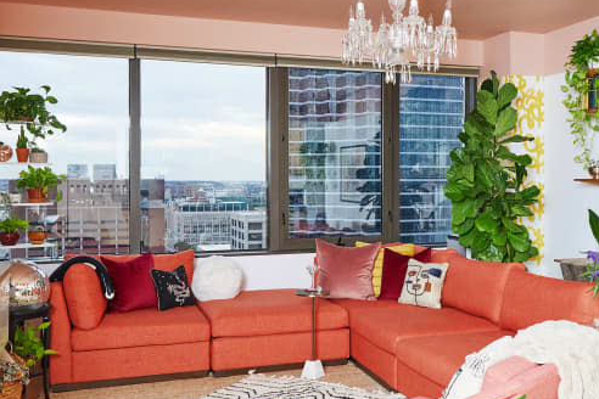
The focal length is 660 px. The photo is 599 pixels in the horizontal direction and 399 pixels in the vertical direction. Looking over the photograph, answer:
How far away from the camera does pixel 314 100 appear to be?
5.96 metres

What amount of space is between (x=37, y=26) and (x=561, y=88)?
4323 mm

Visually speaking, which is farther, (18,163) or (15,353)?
(18,163)

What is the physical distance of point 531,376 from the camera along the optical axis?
85.7 inches

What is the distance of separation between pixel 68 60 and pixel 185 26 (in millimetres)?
968

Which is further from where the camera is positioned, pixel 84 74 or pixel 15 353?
pixel 84 74

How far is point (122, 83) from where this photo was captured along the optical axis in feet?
18.3

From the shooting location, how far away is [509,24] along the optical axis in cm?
552

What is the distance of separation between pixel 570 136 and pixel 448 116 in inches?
47.0

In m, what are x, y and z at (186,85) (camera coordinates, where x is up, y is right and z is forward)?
(0.98, -0.96, 5.72)

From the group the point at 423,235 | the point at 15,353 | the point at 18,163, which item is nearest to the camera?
the point at 15,353

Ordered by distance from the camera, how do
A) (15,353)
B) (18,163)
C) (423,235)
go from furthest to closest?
(423,235) → (18,163) → (15,353)

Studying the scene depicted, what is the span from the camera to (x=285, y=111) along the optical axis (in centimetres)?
587

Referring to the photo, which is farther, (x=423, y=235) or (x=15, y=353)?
(x=423, y=235)

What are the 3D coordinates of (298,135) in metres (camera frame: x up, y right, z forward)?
(0.58, 0.00, 5.93)

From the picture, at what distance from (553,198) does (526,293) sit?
220 cm

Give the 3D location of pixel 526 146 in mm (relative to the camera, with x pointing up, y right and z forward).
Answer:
(476, 2045, 5804)

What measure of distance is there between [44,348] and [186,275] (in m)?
1.16

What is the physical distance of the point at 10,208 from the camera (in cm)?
518

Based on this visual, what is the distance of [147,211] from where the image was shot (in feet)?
18.5

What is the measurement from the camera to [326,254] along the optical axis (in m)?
5.16

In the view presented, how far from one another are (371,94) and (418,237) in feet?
4.69

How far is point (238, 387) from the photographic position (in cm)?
434
